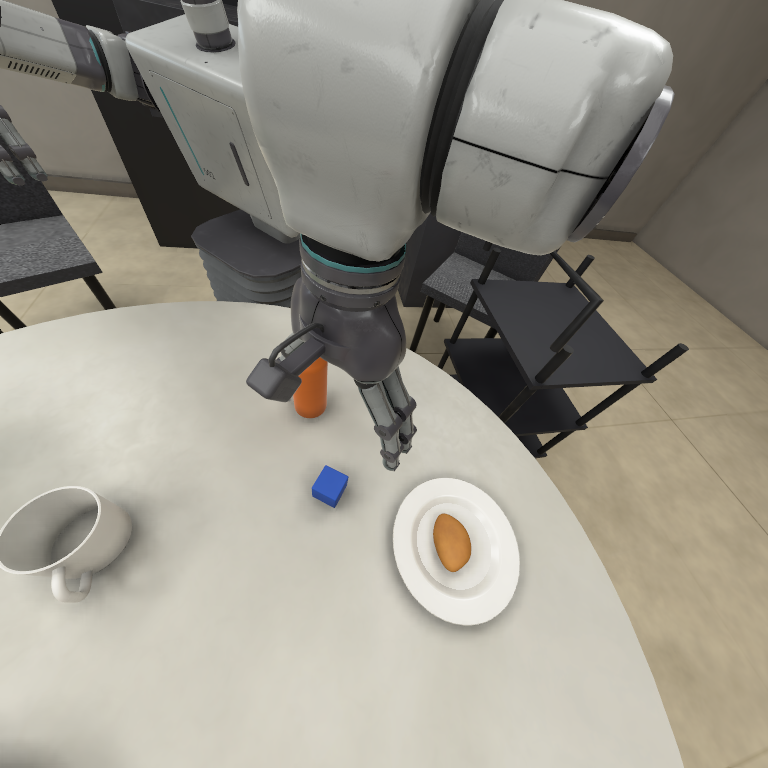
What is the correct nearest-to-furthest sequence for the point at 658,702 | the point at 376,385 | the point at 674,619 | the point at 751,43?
the point at 376,385
the point at 658,702
the point at 674,619
the point at 751,43

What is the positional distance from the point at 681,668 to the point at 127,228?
3.76 meters

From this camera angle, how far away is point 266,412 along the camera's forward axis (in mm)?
610

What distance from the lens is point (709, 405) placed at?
2009 millimetres

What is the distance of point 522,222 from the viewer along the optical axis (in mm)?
105

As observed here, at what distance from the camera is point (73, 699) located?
0.35 metres

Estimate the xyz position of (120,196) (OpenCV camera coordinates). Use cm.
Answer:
(-207.2, -147.4, 234.9)

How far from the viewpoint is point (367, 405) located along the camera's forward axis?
0.23m

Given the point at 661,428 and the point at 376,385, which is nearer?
the point at 376,385

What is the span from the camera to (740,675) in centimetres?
111.1

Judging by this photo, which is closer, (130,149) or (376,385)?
(376,385)

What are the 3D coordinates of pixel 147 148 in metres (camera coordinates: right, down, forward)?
(-1.303, -1.297, 1.646)

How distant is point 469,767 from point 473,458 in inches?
16.35

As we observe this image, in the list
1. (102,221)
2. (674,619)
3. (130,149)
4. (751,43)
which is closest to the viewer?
(674,619)

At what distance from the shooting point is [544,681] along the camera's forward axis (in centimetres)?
42.7

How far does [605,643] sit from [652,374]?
0.75 metres

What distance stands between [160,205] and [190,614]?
2.34m

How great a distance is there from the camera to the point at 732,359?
239.7cm

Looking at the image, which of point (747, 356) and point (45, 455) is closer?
point (45, 455)

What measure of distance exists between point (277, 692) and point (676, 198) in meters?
4.86

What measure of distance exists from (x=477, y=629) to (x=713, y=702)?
1.40 metres

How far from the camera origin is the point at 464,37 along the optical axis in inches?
3.34

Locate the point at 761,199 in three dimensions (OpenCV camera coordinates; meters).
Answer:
(3.247, -1.587, 2.571)
